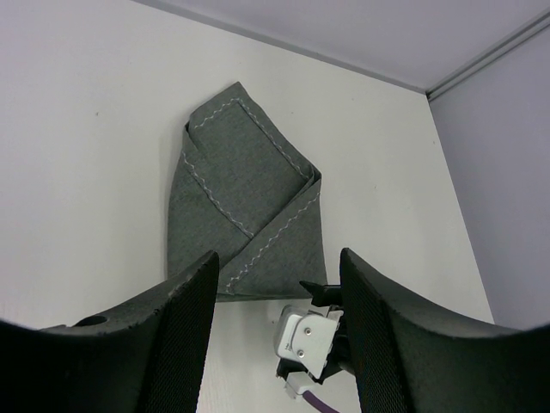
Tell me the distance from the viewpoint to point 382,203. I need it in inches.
It's about 26.3 in away.
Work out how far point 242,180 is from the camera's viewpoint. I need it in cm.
Depth: 51.0 cm.
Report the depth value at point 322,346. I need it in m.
Around 0.289 m.
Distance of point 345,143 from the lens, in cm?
Approximately 66.1 cm.
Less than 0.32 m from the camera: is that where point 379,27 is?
No
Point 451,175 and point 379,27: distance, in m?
I'd say 0.439 m.
